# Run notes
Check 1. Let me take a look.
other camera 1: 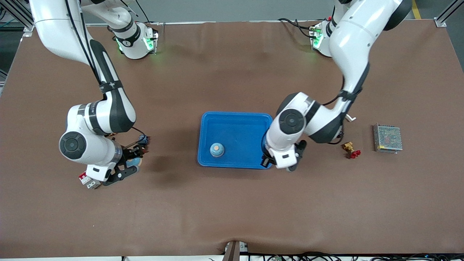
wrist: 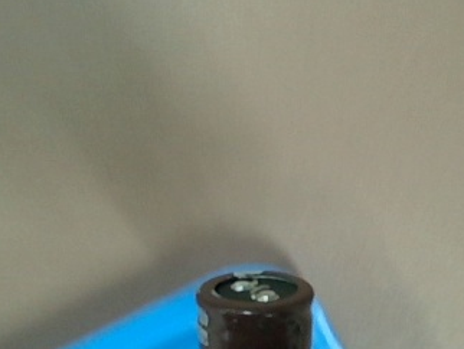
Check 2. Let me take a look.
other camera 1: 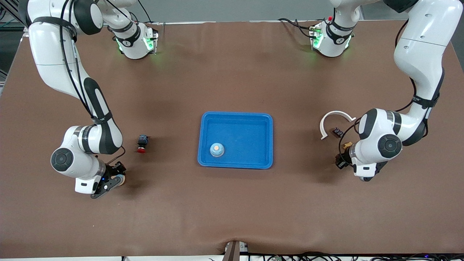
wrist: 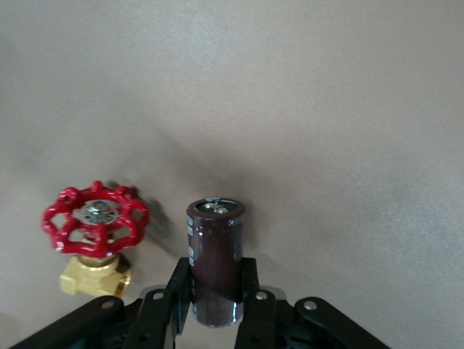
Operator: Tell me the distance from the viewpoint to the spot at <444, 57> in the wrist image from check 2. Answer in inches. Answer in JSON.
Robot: {"estimate_in": 5.4}
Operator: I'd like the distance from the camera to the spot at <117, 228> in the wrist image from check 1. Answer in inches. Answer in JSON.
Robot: {"estimate_in": 10.7}
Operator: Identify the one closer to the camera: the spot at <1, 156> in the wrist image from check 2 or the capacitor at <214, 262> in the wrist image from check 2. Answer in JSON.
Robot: {"estimate": "capacitor at <214, 262> in the wrist image from check 2"}
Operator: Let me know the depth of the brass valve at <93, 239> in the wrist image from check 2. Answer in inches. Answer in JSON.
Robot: {"estimate_in": 5.5}
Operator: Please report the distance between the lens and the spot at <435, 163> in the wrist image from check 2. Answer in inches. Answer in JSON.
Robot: {"estimate_in": 5.8}
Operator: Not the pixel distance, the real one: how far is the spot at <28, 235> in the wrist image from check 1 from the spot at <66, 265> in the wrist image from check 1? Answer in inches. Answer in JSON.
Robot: {"estimate_in": 0.9}
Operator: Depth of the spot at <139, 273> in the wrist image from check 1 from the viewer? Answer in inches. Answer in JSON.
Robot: {"estimate_in": 10.7}
